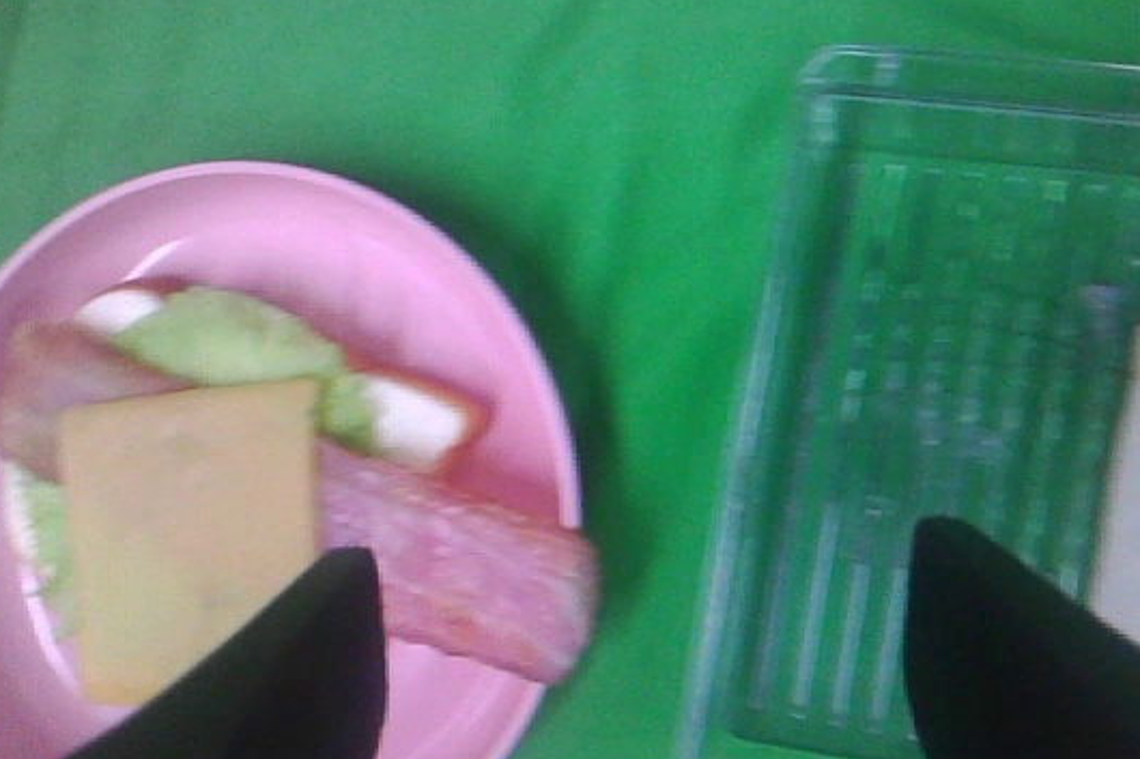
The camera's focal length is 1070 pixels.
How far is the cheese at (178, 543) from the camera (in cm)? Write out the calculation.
Real span ~ 7.4 cm
Edge pixels: (73, 554), (315, 531)
Apparent span = sqrt((315 - 73)**2 + (554 - 531)**2) = 243 px
Distance = focal length * real span / apparent span = 1070 * 7.4 / 243 = 32.6 cm
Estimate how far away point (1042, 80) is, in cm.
31.6
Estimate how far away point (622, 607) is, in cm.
32.7
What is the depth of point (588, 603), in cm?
29.6
